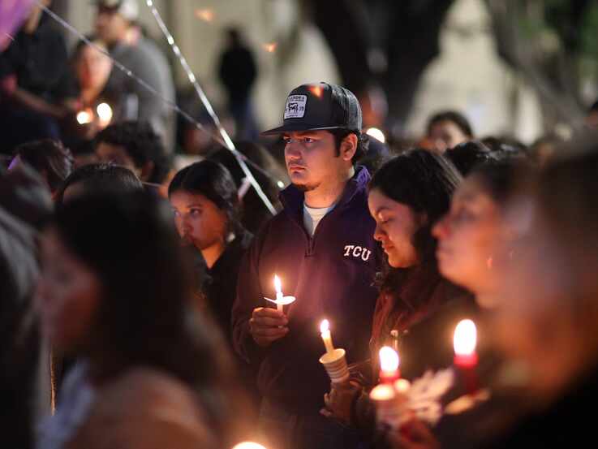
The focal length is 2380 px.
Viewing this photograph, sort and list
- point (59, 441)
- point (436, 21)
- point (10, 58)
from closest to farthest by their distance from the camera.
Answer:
point (59, 441) → point (10, 58) → point (436, 21)

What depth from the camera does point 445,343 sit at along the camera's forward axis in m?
7.28

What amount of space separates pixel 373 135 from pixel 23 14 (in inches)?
246

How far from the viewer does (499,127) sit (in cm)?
4816

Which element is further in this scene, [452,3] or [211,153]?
[452,3]

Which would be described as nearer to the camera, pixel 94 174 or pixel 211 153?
pixel 94 174

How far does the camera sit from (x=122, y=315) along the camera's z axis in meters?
5.34

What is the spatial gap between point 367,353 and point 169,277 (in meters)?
4.08

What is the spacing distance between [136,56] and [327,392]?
8467 millimetres

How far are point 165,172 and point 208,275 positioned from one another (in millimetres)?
3359

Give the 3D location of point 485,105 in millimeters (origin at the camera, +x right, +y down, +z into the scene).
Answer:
(3900, -2476, 49660)

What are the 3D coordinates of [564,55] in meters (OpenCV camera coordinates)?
(5.14, -3.27, 46.00)

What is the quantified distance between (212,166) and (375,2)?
113ft

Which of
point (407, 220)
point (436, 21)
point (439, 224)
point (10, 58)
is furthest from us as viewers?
point (436, 21)

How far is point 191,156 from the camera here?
83.1 feet

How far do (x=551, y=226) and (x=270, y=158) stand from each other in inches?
327

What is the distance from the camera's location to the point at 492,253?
6360 mm

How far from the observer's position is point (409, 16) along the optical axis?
44.4 meters

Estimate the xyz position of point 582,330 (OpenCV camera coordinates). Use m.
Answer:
(0.59, 0.22, 4.92)

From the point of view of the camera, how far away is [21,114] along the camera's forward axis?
16.8 metres

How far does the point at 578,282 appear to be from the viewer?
16.2ft

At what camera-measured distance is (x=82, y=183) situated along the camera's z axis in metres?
8.75
